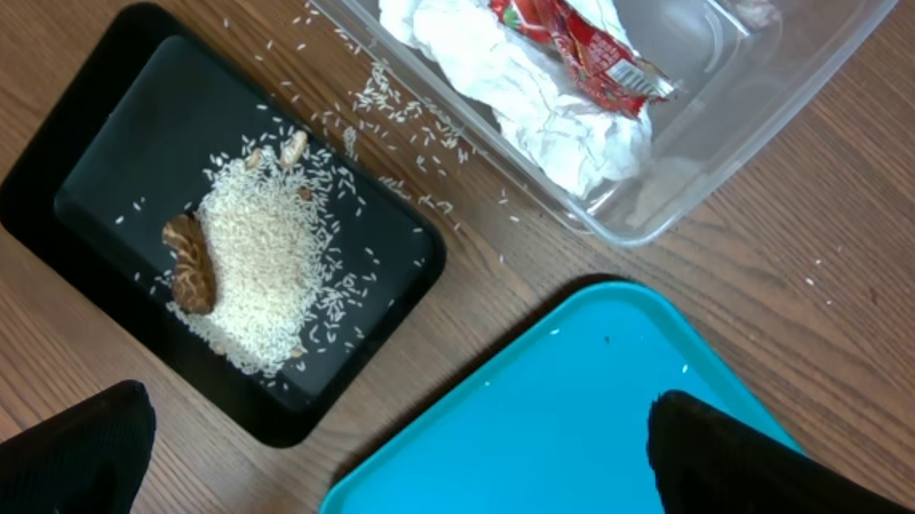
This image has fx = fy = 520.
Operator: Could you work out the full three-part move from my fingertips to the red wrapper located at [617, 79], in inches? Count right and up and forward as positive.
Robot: [+4.8, +0.7, +9.4]
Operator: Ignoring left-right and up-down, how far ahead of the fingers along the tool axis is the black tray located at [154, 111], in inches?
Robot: 11.9
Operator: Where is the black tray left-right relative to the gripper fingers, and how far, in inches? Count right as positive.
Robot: -7.2
